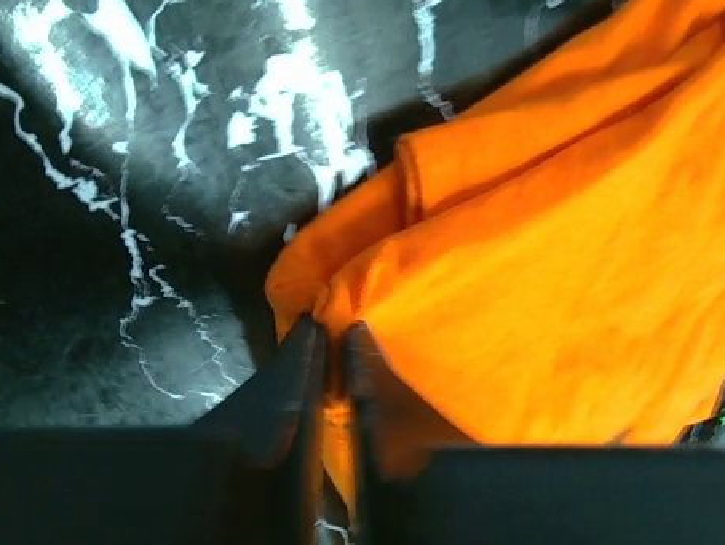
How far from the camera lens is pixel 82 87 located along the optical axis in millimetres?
109

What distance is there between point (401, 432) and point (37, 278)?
0.261 feet

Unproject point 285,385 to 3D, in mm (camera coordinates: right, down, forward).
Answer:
(-13, 18, 101)

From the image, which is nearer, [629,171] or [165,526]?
[165,526]

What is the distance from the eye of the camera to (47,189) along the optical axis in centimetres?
11.3

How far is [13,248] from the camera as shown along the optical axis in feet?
0.37

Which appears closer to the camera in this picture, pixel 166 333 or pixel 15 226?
pixel 15 226

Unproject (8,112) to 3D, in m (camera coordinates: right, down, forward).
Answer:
(-0.061, -0.028, 0.104)

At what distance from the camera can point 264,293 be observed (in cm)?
15.4

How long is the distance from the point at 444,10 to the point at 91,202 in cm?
9.6

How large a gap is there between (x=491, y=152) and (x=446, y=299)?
1.58 inches

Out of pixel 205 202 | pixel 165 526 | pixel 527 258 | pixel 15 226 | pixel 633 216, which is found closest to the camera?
pixel 165 526

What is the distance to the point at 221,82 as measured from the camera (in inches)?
4.94

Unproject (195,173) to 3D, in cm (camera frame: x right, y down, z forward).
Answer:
(-3.5, -2.1, 13.0)

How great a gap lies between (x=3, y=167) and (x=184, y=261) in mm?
42

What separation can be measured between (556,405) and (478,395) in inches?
1.86

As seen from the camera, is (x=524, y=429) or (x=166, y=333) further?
(x=524, y=429)

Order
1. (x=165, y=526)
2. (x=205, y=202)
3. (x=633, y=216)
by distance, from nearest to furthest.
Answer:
(x=165, y=526) < (x=205, y=202) < (x=633, y=216)

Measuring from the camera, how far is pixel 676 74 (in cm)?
19.5

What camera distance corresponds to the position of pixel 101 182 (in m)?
0.12

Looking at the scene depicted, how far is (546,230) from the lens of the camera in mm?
174

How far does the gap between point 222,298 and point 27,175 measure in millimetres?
52

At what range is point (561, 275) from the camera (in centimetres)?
19.4
